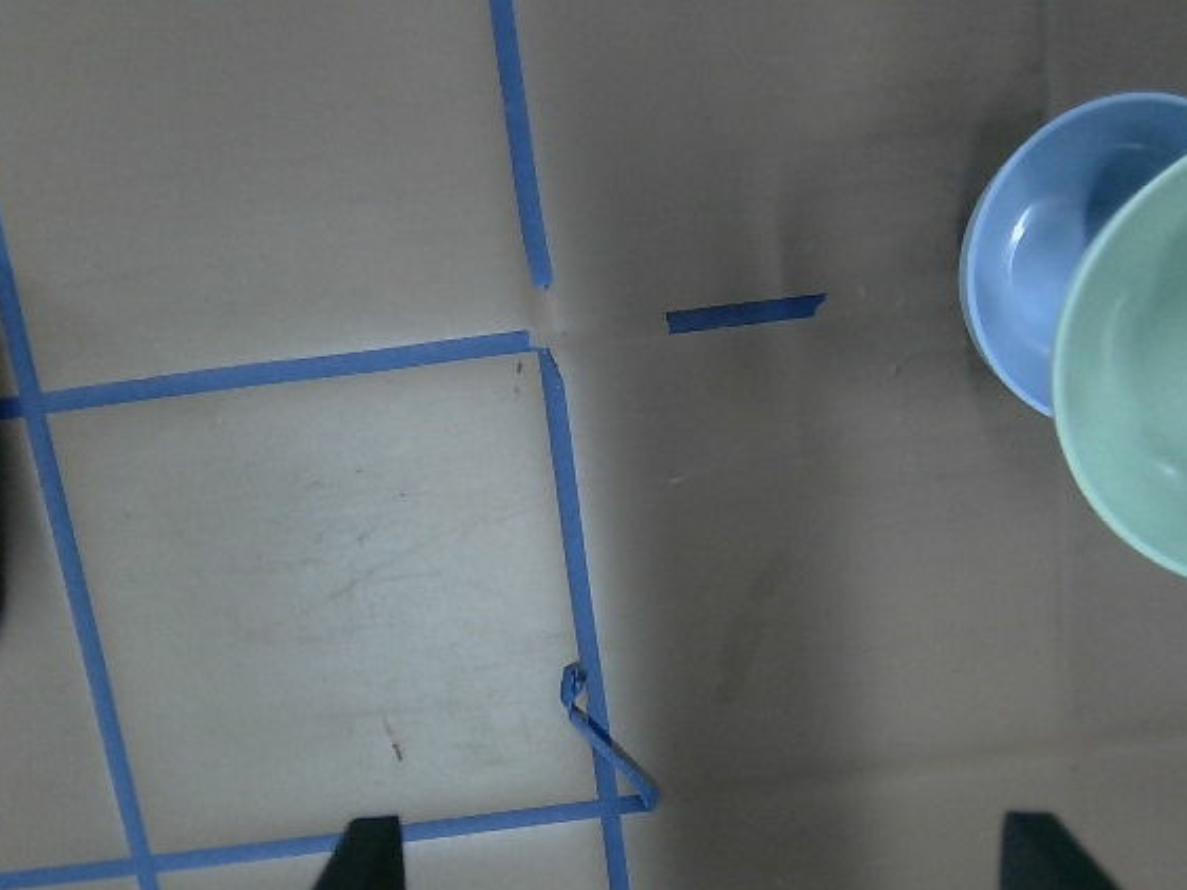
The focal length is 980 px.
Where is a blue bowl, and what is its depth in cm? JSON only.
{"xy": [1093, 159], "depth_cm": 42.1}
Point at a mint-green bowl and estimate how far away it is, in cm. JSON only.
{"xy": [1177, 355], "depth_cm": 34.7}
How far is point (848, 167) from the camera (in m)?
0.442
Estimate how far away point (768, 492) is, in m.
0.469
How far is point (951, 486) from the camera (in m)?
0.472
